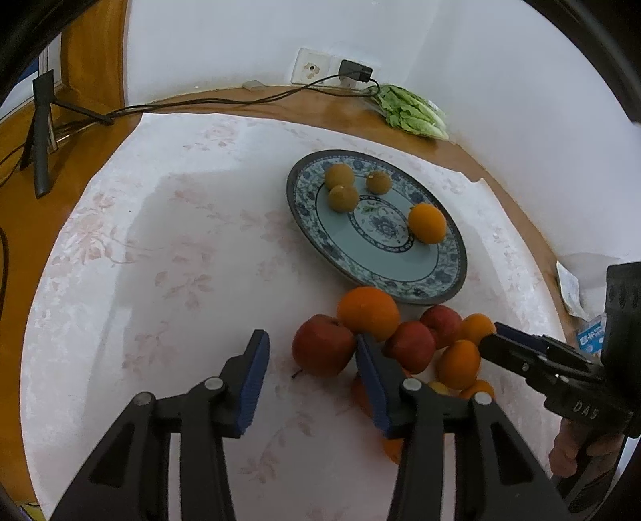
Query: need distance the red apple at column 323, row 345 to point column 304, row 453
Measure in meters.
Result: Somewhere around 0.06 m.
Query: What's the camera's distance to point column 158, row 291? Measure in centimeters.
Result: The depth is 12 cm.
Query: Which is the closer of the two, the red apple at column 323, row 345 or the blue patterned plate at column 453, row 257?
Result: The red apple, by the look of it.
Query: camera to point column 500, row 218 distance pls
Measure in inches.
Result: Roughly 13 in from the viewpoint.
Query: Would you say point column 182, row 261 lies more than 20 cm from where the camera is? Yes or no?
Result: no
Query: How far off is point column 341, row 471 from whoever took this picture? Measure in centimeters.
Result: Depth: 10 cm.
